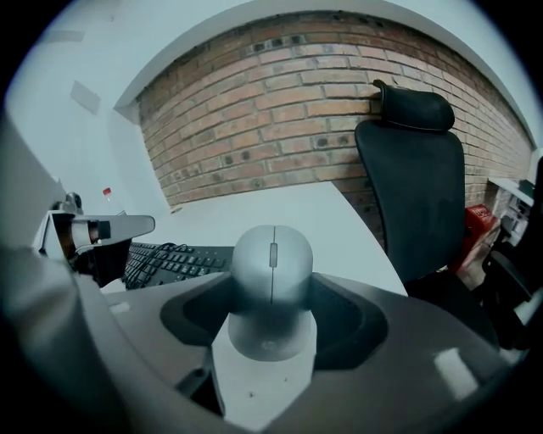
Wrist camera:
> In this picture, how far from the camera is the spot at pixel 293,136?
40.7 cm.
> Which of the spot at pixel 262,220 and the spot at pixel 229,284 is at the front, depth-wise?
The spot at pixel 229,284.
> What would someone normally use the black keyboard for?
Typing on a computer
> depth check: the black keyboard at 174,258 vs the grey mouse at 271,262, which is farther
The black keyboard.
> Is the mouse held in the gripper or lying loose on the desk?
It looks to be held between the gripper's dark fingers.
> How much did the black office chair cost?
The photo can't show what the chair cost.
